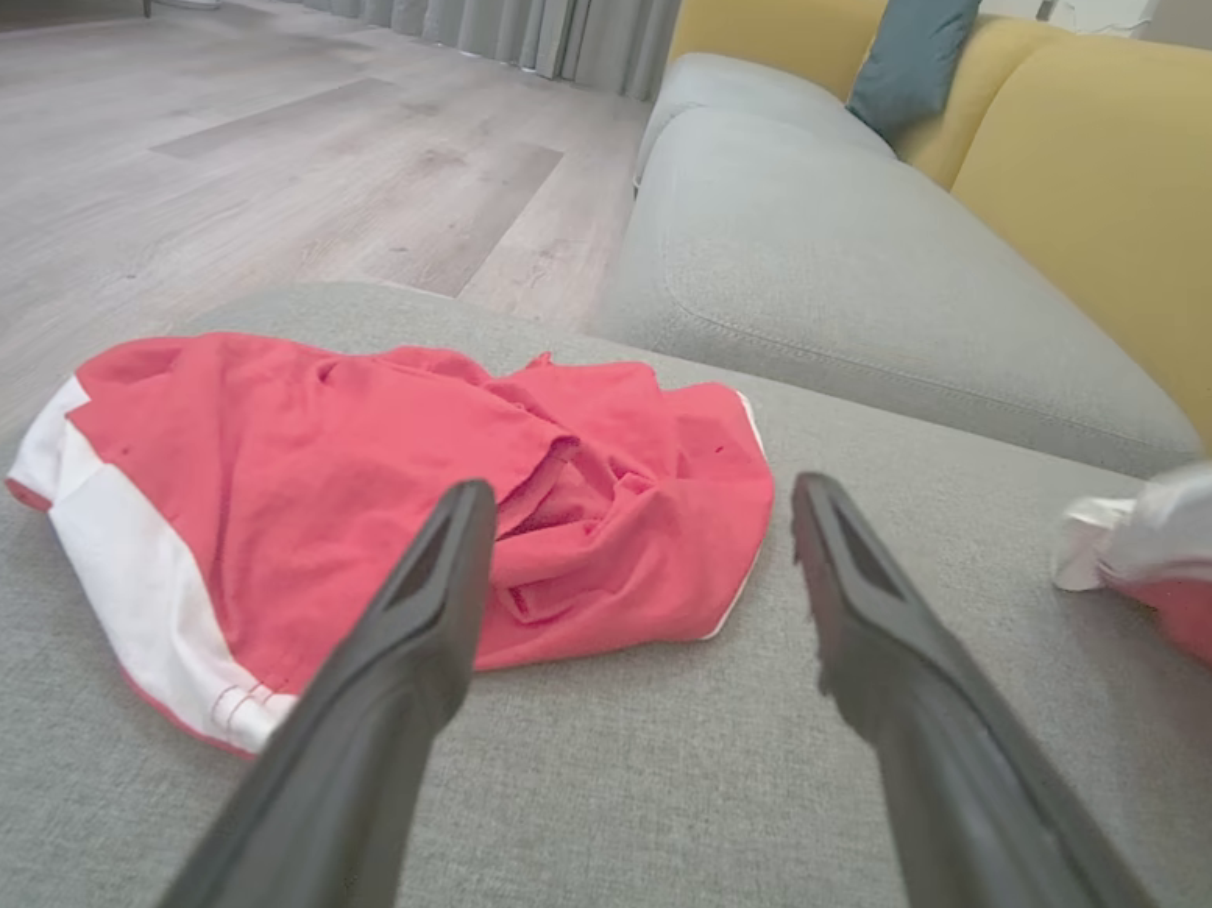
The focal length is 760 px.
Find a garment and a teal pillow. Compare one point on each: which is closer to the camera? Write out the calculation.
Garment: at (239, 461), depth ≈ 24.1 cm
Teal pillow: at (897, 99), depth ≈ 177.1 cm
Comparison: 24.1 < 177.1
Closer to the camera: garment
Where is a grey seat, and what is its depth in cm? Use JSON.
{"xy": [807, 273], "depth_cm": 70.5}
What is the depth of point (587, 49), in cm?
340.2
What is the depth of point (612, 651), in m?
0.247
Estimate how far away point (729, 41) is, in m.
2.595
